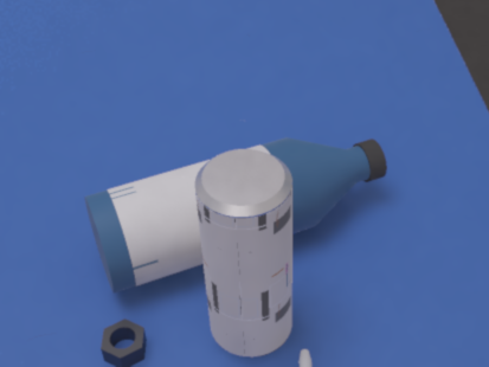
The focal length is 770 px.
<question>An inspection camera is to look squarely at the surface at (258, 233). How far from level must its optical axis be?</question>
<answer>~0°</answer>
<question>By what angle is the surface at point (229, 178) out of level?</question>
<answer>~0°</answer>
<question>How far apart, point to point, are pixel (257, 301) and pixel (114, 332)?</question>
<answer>~10.4cm</answer>
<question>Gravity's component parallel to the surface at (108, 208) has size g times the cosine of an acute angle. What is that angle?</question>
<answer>~84°</answer>
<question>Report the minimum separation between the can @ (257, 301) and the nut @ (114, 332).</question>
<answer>~4.2cm</answer>
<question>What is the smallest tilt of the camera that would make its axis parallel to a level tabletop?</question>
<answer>~43°</answer>
